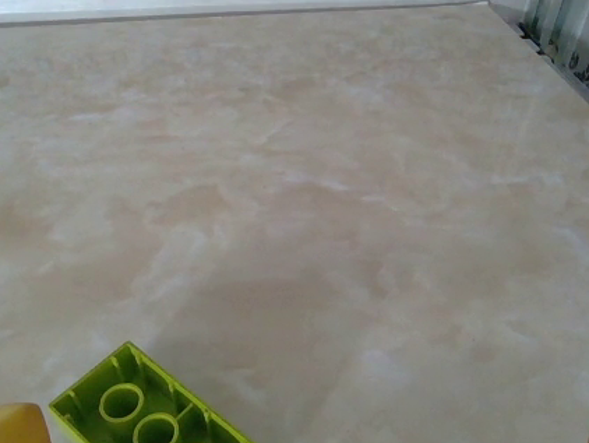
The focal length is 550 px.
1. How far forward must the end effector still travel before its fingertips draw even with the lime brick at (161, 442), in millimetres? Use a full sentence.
In the pointing direction, the distance still to close between the jaws and the lime brick at (161, 442) is 54 mm.
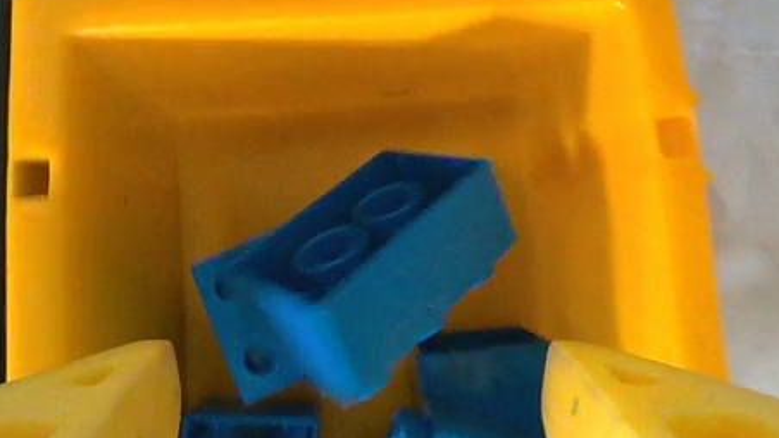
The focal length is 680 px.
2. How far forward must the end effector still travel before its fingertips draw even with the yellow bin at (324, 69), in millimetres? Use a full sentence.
In the pointing direction, the distance still to close between the jaws and the yellow bin at (324, 69) is 71 mm.
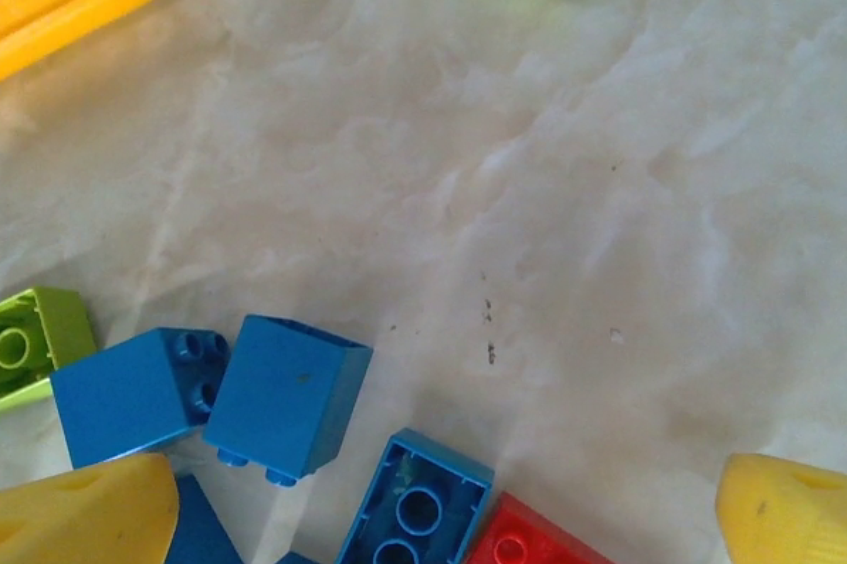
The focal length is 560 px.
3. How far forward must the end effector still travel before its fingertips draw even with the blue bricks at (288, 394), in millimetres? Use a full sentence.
In the pointing direction, the distance still to close between the jaws and the blue bricks at (288, 394) is 57 mm.
